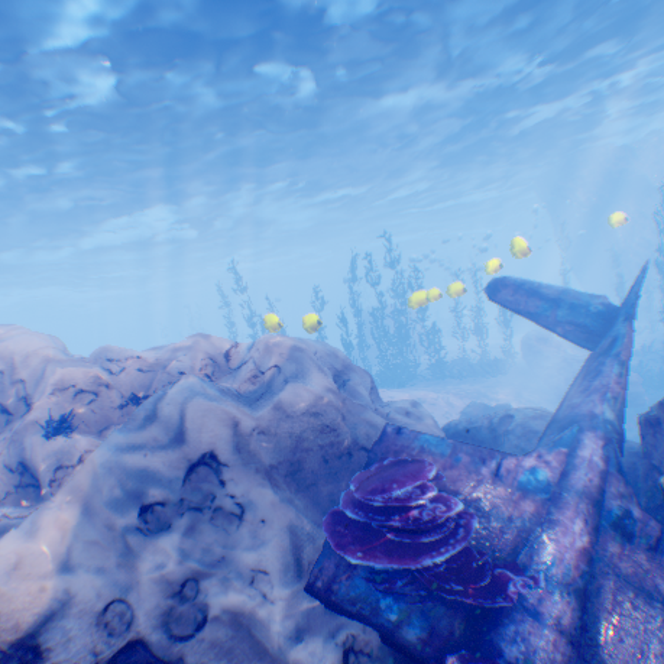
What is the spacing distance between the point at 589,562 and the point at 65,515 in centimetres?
604

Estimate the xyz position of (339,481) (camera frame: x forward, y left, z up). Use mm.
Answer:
(7261, -111, -2431)

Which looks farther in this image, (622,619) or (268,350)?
(268,350)

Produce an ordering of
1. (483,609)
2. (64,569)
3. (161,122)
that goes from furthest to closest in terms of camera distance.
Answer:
(161,122) → (483,609) → (64,569)

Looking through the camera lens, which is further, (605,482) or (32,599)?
(605,482)

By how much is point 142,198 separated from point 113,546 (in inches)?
1004

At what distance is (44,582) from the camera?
14.5 ft

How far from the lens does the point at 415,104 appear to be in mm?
21543

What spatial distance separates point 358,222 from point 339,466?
132 ft

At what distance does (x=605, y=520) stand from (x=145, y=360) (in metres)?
8.12

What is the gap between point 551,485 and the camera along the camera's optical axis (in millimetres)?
5812

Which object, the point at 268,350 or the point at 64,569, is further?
the point at 268,350

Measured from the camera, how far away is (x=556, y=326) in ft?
30.5

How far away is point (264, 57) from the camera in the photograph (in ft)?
51.3

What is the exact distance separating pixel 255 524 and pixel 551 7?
18.3m

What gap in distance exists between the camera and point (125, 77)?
1517 cm

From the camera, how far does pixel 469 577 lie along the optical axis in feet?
16.3

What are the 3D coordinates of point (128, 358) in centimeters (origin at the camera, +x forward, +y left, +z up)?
(926, 415, -57)

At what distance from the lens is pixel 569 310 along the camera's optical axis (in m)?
9.57

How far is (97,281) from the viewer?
5188 centimetres

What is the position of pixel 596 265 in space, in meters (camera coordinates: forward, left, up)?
(39.47, -21.64, 5.18)

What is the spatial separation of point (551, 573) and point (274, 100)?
18.4 meters

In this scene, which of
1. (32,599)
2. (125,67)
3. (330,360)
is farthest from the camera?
(125,67)
